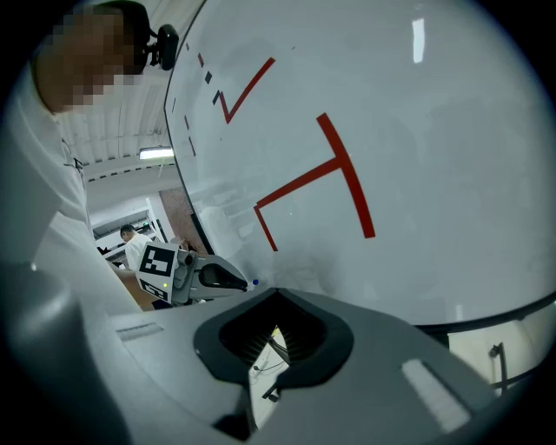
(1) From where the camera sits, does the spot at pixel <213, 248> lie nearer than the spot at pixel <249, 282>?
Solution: Nope
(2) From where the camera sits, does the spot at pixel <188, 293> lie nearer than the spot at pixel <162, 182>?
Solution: Yep
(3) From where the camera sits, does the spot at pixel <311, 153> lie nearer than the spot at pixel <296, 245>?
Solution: Yep
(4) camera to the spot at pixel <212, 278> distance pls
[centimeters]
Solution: 23.6
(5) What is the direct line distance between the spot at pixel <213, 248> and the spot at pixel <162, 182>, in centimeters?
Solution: 327.8
